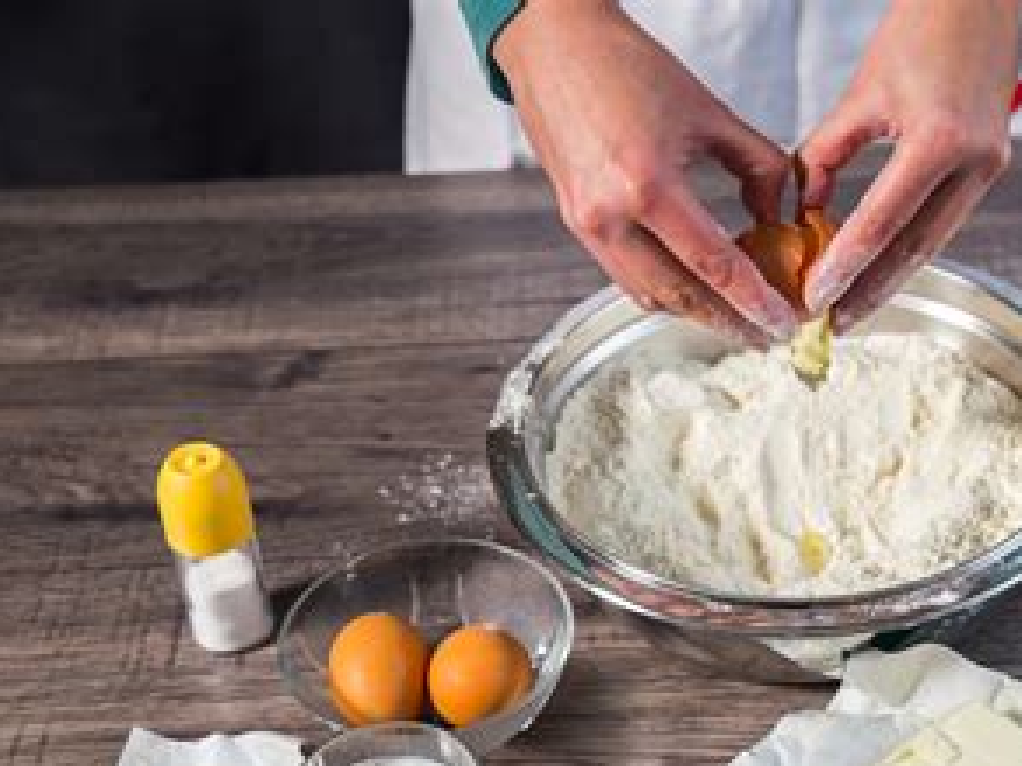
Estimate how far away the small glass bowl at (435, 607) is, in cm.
154.1
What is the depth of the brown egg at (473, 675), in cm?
142.2
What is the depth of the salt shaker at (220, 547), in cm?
149.7
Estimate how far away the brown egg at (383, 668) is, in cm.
142.9
